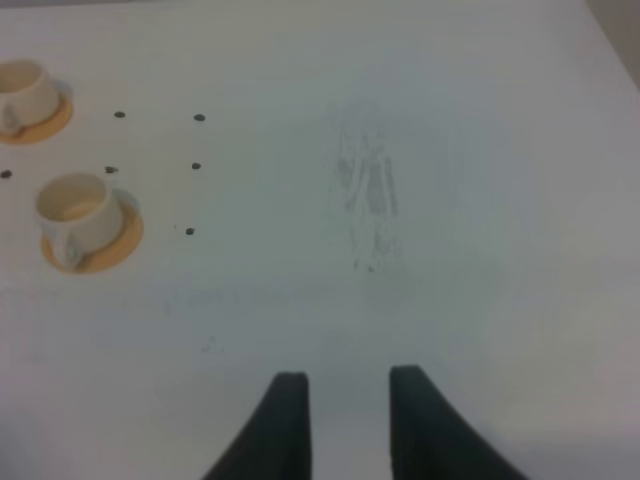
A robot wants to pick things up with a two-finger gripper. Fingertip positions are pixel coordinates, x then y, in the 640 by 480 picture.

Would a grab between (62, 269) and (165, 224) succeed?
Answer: No

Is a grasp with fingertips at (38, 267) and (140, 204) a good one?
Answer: Yes

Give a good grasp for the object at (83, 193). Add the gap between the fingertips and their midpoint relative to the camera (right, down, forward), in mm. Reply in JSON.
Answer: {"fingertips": [[32, 247], [135, 205]], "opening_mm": 77, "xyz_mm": [-173, -14, 450]}

